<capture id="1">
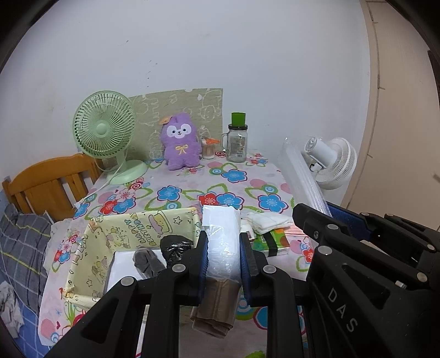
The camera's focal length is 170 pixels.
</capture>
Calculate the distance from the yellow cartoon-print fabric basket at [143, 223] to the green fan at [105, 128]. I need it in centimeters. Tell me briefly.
That's roughly 32.6 cm.
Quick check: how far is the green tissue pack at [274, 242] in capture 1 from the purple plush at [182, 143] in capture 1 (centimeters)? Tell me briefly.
That's roughly 45.1 cm.
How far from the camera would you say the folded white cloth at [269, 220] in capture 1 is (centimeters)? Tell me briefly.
30.9 cm, roughly.
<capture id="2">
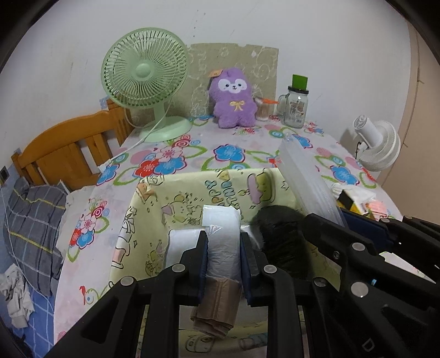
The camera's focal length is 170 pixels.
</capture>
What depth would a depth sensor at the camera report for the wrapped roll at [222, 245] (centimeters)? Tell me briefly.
10.2 cm.
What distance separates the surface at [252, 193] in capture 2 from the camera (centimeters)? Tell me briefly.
I'd say 18.6 cm.
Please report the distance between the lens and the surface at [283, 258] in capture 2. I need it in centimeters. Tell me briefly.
The depth is 17.5 cm.
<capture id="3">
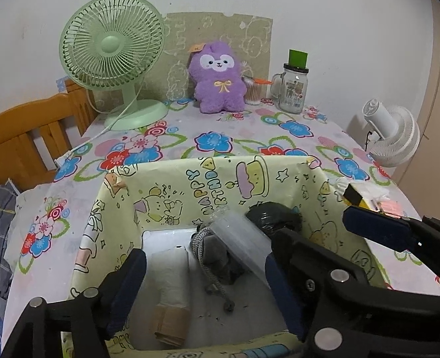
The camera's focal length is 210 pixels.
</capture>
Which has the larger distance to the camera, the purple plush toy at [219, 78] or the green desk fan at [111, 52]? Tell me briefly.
That would be the purple plush toy.
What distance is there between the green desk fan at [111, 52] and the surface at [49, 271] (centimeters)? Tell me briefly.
Roughly 37.0 cm in a straight line.
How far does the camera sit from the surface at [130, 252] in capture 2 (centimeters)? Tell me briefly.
It's roughly 11.8 cm from the lens.
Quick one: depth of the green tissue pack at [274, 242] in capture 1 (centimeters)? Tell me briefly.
Roughly 29.3 cm.
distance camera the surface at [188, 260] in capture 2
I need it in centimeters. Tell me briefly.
Roughly 8.6 cm.
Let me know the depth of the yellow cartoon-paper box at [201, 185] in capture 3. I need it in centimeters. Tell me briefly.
About 18.4 cm from the camera.
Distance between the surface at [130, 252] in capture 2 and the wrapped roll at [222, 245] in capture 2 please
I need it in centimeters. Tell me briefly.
About 7.8 cm, straight-line.
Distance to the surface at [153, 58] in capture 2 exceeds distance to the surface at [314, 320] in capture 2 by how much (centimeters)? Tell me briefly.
About 21.1 cm further away.
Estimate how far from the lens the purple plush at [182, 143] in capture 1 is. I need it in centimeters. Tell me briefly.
Depth: 56.8 cm.
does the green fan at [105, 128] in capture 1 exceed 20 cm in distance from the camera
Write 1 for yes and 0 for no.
1
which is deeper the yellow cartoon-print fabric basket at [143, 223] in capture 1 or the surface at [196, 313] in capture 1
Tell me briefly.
The yellow cartoon-print fabric basket at [143, 223] in capture 1 is the more distant one.
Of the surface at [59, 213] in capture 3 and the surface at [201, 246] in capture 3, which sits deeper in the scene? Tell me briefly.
The surface at [59, 213] in capture 3 is deeper.
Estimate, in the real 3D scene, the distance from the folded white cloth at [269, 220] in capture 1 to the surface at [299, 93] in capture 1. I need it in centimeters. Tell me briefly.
About 71.3 cm apart.
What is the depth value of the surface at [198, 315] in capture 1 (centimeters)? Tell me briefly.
The depth is 7.1 cm.
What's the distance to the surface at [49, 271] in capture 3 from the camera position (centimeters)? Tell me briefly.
Somewhere near 16.7 cm.
